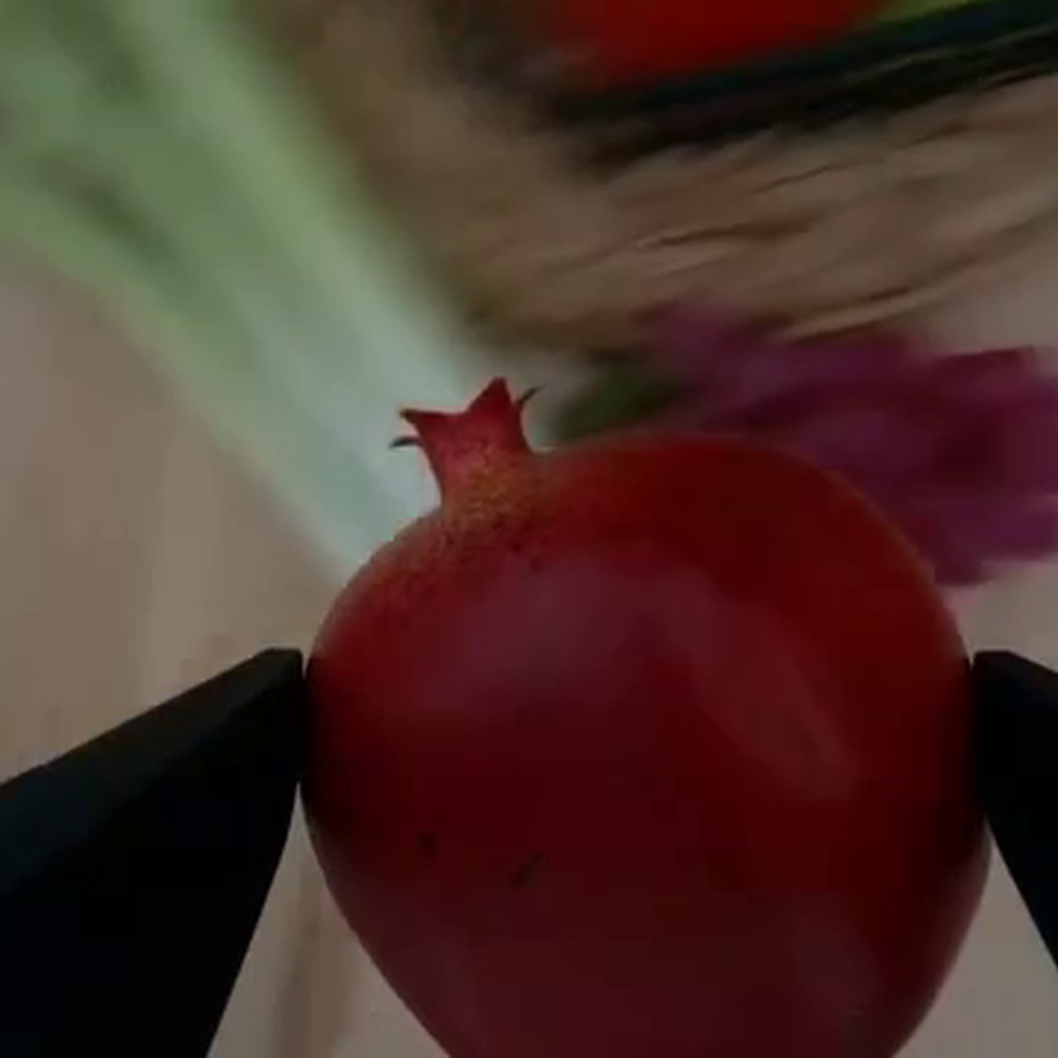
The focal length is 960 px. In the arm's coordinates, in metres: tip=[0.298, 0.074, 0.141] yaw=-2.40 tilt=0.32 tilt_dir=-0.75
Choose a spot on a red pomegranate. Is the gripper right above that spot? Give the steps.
Red pomegranate: at (648, 736)
Going straight down, the gripper lands at: (653, 704)
Gap right in the image: about -0.002 m
Gap up in the image: about 0.003 m
Image right, in the arm's axes = (cos(yaw), sin(yaw)) = (cos(-2.40), sin(-2.40)) = (-0.737, -0.675)
Image up, in the arm's axes = (-sin(yaw), cos(yaw)) = (0.675, -0.737)
Move = gap right * image right + gap up * image up = -0.002 * (-0.737, -0.675) + 0.003 * (0.675, -0.737) = (0.003, -0.001) m
New position = tip + move = (0.298, 0.074) + (0.003, -0.001) = (0.301, 0.073) m
Length of the move = sqrt(0.003^2 + (-0.001)^2) = 0.003 m
Lined up (within 0.02 m)? 0.003 < 0.02, so yes
